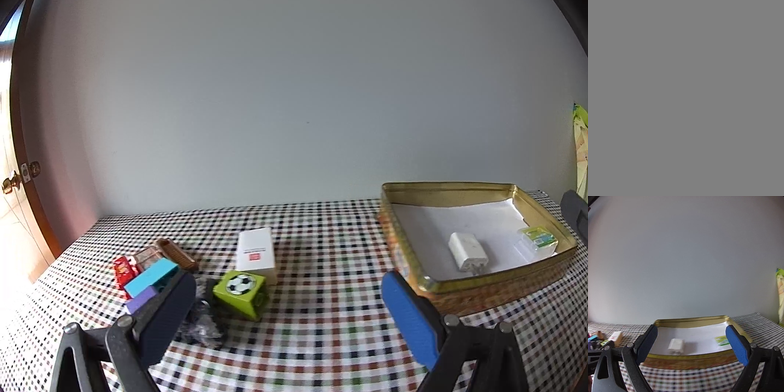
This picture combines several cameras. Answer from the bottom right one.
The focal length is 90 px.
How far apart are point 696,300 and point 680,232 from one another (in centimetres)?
29.7

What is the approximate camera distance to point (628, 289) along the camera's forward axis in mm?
345

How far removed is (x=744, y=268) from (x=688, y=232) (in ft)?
0.993

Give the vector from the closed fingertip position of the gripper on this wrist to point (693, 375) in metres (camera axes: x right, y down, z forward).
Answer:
(0.003, 0.115, 0.002)

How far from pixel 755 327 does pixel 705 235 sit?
0.425 meters

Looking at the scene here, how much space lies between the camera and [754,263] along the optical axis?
0.364 metres

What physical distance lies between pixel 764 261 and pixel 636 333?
0.722m

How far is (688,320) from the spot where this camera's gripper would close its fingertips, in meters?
0.191

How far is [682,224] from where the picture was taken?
31.9cm

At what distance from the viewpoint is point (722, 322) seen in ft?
0.994

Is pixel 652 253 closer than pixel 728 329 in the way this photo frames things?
No

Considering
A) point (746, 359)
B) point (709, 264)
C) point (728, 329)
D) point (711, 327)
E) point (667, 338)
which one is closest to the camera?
point (746, 359)

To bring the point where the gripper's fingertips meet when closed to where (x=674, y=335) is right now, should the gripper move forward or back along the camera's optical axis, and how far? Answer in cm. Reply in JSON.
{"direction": "forward", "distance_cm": 14.5}

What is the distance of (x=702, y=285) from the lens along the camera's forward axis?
14.22 inches

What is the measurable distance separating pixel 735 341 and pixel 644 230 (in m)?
0.472

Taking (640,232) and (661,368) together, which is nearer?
(661,368)

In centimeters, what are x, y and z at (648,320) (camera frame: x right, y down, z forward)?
(-16.1, 11.3, 36.5)

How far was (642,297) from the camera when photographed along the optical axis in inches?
13.89

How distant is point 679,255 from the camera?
341 mm

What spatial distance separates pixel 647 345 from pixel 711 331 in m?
0.256

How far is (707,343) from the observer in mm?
225

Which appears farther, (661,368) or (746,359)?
(661,368)

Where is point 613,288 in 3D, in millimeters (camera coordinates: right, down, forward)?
(-345, -34, 340)

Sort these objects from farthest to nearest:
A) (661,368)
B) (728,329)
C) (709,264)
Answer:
(709,264) → (661,368) → (728,329)

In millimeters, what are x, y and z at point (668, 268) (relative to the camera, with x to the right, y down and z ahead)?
(-67, -99, 346)

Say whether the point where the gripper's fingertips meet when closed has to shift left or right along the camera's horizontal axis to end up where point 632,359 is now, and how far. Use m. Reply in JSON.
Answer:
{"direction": "left", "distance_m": 0.048}

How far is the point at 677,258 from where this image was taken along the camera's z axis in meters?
0.342
